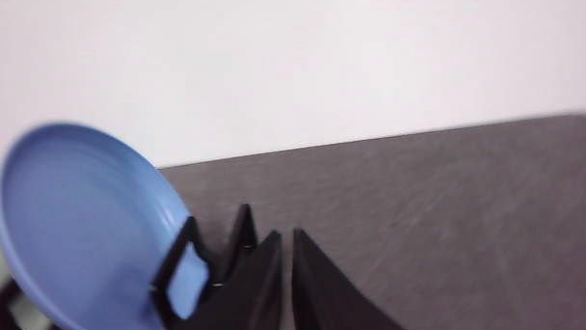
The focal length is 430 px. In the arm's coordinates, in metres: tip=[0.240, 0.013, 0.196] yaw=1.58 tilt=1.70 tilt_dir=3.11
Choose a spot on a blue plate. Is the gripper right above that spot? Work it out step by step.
Blue plate: pixel (91, 233)
Spot straight below the gripper: below the picture
Error right in the picture ≈ -0.179 m
Error up in the picture ≈ 0.222 m
Picture right, in the arm's axes = (cos(yaw), sin(yaw)) = (cos(1.58), sin(1.58)) = (-0.009, 1.000)
Picture up, in the arm's axes = (-sin(yaw), cos(yaw)) = (-1.000, -0.009)
Move = error right × picture right + error up × picture up = -0.179 × (-0.009, 1.000) + 0.222 × (-1.000, -0.009) = (-0.220, -0.181) m
Target = tip + move = (0.240, 0.013) + (-0.220, -0.181) = (0.020, -0.168) m
Distance to move = √((-0.220)² + (-0.181)²) = 0.285 m
Lined up (within 0.02 m)? 0.285 ≥ 0.02, so no
